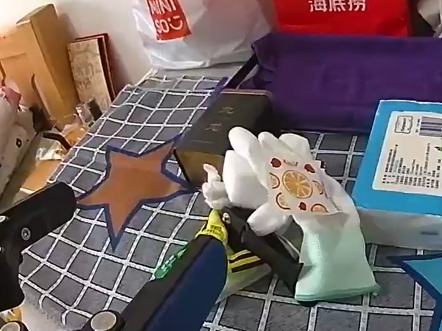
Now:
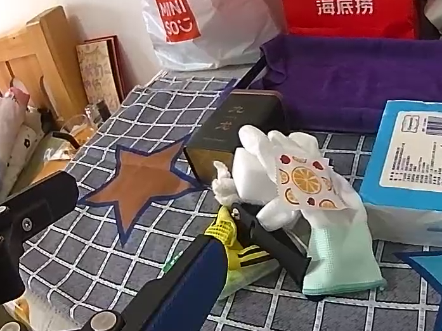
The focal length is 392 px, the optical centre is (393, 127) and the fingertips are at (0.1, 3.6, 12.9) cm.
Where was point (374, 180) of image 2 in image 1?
[367, 183]
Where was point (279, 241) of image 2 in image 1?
[270, 246]
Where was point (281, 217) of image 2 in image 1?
[272, 222]
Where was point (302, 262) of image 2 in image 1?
[294, 267]
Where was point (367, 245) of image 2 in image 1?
[360, 250]
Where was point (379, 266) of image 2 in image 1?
[372, 271]
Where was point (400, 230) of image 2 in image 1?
[393, 233]
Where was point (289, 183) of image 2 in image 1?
[280, 187]
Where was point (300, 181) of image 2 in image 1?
[291, 186]
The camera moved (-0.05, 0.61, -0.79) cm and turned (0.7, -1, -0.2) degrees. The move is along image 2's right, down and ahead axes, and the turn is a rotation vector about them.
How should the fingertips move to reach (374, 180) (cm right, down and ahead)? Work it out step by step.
Same point in image 1: (367, 183)
Lens distortion: small
Without the rotation = (367, 183) rotated by (-0.7, 1, 0.2) degrees = (374, 188)
Shift in y = 188 - 180 = 8 px, too small to triangulate
Depth: about 35.2 cm
Right of the camera = (x - centre x) * depth / focal length = (374 - 393) * 35.2 / 392 = -1.7 cm
Down from the camera = (y - centre y) * depth / focal length = (180 - 127) * 35.2 / 392 = 4.8 cm
Offset = (right, down, depth) - fingertips = (-1.7, 4.8, 35.2) - (0.1, 3.6, 12.9) = (-1.8, 1.2, 22.3) cm
Would closing now pinch that exact spot? no
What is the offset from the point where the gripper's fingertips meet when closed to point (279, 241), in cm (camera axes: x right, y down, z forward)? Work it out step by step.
Same point in image 1: (270, 246)
Lens distortion: too large to triangulate
Depth: about 31.3 cm
Right of the camera: about -9.7 cm
Down from the camera: about 9.7 cm
Offset = (right, down, depth) - fingertips = (-9.7, 9.7, 31.3) - (0.1, 3.6, 12.9) = (-9.8, 6.1, 18.4) cm
Would closing now pinch that exact spot? no
